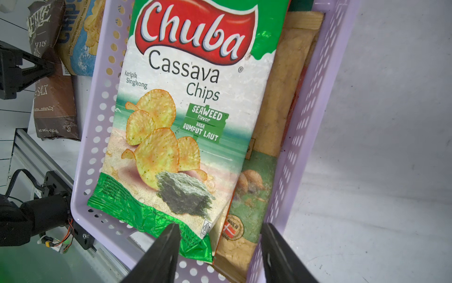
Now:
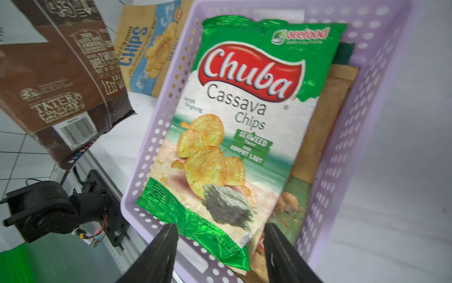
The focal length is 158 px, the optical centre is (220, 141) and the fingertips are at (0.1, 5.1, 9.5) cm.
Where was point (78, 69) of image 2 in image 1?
out of view
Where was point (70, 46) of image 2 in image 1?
out of view
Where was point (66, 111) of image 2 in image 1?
out of view
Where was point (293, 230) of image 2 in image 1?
[259, 210]
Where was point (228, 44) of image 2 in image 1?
out of view
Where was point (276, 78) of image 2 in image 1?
[227, 34]
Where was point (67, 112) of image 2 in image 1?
out of view
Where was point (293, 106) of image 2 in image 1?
[248, 66]
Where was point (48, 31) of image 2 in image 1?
out of view
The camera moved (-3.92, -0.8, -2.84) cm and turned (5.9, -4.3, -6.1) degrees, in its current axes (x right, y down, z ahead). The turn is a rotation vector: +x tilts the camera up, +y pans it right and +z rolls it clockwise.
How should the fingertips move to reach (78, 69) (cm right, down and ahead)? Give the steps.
Same point in image 1: out of view, so can't triangulate
Depth by eye ≈ 18.7 cm
Right of the camera ≈ -16.7 cm
Down from the camera ≈ -7.9 cm
Offset = (right, down, depth) − fingertips = (-16.7, -7.9, 18.7) − (0.1, 5.1, 9.5) = (-16.8, -13.0, 9.2) cm
Would the fingertips close on that exact spot? no
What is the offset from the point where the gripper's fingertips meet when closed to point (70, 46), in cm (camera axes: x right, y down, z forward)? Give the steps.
Same point in image 1: out of view, so can't triangulate
Depth by eye ≈ 17.6 cm
Right of the camera ≈ -16.8 cm
Down from the camera ≈ -9.9 cm
Offset = (right, down, depth) − fingertips = (-16.8, -9.9, 17.6) − (0.1, 5.1, 9.5) = (-16.9, -15.0, 8.1) cm
Would the fingertips close on that exact spot? no
